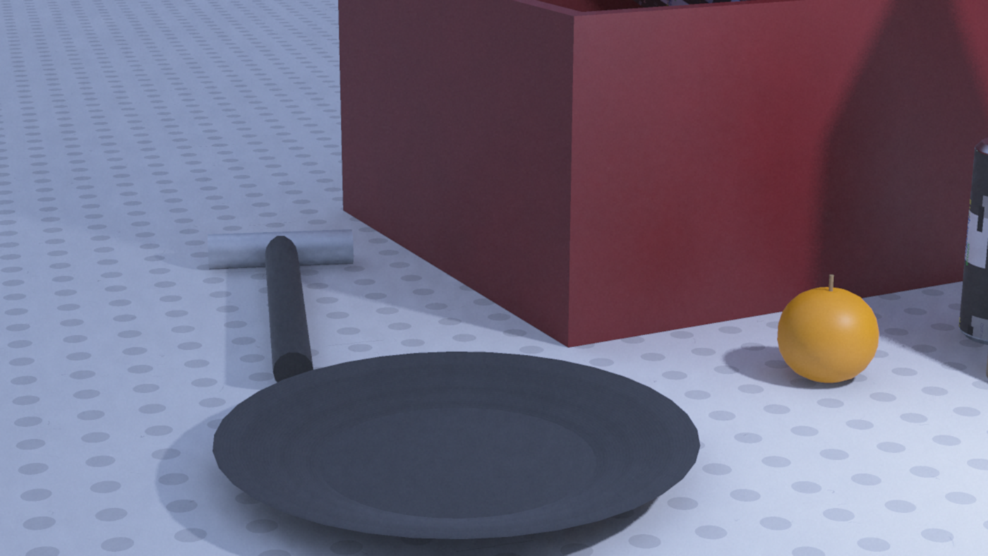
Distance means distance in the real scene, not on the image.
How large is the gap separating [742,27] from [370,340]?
32.4 cm

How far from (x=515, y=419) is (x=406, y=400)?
0.07 m

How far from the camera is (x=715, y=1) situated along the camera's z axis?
1354 millimetres

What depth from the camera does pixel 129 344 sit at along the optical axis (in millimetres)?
1110

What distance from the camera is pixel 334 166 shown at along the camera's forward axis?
160.6 cm

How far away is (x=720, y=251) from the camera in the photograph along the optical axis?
114.3 cm

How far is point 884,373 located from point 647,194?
19.2cm

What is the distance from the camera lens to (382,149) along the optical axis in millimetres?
1350

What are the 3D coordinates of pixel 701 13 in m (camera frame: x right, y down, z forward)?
(0.135, -0.173, 1.085)

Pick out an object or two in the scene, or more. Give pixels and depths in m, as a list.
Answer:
- plate [456,444]: 0.937 m

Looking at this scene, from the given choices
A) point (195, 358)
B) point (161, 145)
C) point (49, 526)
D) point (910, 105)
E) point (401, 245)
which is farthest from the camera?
point (161, 145)

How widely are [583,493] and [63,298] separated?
1.640 ft

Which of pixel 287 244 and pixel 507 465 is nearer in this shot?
pixel 507 465

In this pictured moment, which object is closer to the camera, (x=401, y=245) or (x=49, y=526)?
(x=49, y=526)

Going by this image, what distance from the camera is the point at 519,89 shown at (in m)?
1.12

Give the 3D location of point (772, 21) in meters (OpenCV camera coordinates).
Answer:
(0.186, -0.171, 1.112)

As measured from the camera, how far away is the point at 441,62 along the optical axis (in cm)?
122.7

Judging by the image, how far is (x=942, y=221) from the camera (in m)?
1.23
